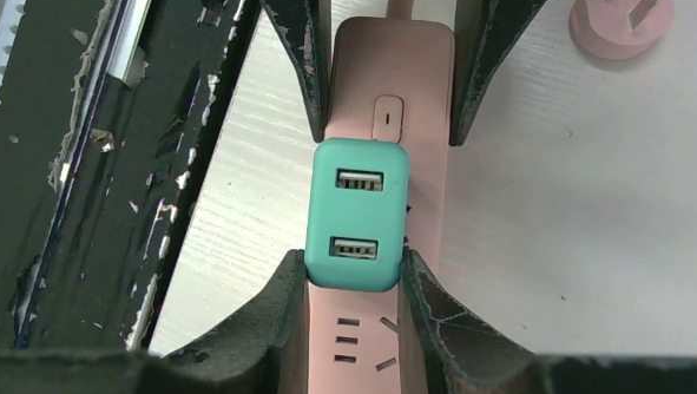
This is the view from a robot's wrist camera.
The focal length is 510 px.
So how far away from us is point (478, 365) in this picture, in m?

About 0.07 m.

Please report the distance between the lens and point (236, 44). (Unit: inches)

About 10 in.

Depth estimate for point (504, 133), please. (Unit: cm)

About 22 cm.

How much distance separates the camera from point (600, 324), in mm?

About 212 mm.

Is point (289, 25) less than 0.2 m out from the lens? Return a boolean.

True

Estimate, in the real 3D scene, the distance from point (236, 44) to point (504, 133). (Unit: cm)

About 13 cm.

